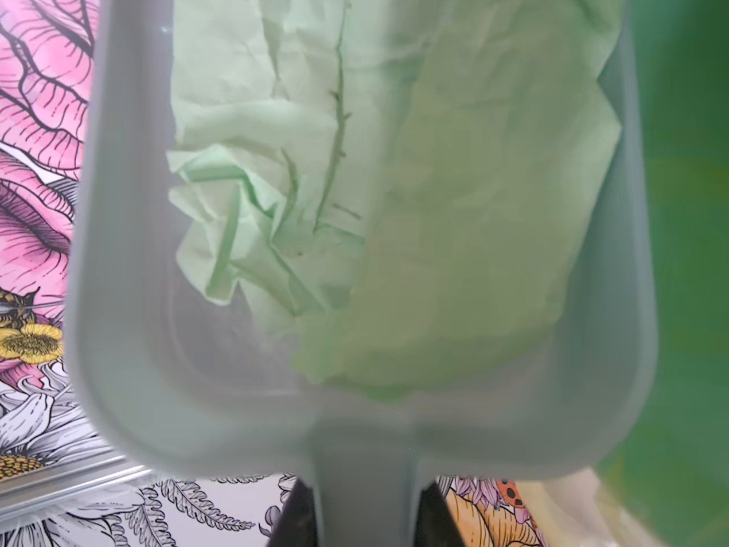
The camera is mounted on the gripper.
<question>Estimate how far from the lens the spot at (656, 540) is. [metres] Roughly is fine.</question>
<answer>0.09 m.</answer>
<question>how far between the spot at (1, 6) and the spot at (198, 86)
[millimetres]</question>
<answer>175 mm.</answer>
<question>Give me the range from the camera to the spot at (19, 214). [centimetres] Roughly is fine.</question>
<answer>26 cm.</answer>
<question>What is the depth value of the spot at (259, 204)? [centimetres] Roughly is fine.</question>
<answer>10 cm.</answer>
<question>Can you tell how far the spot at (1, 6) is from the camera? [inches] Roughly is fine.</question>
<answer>7 in.</answer>
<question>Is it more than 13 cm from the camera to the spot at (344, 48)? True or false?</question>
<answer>False.</answer>
